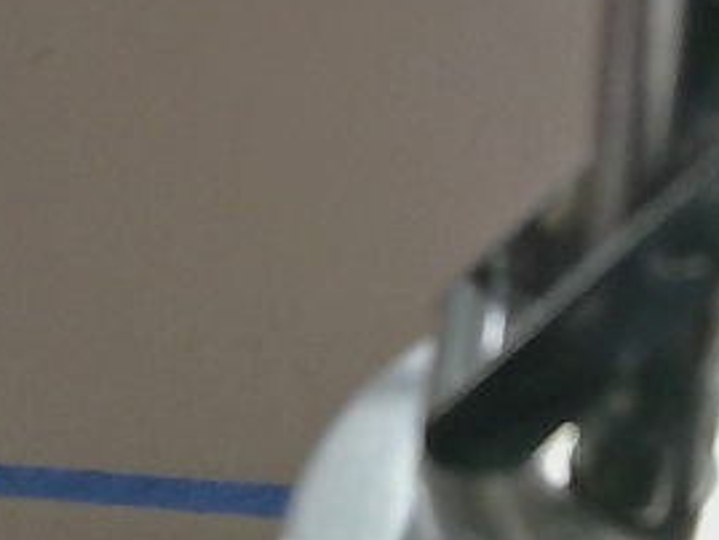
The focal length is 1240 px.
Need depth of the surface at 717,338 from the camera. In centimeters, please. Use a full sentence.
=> The distance between the lens and the surface at 717,338 is 13.3 centimeters.
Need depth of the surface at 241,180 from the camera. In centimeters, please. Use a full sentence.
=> The distance between the lens and the surface at 241,180 is 42.8 centimeters.
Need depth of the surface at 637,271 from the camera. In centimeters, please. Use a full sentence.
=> The distance between the lens and the surface at 637,271 is 12.7 centimeters.
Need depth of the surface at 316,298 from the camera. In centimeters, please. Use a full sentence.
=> The distance between the lens and the surface at 316,298 is 38.3 centimeters.
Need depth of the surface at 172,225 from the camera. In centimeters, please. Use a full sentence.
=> The distance between the lens and the surface at 172,225 is 41.5 centimeters.
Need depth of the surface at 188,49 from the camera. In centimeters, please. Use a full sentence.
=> The distance between the lens and the surface at 188,49 is 48.8 centimeters.
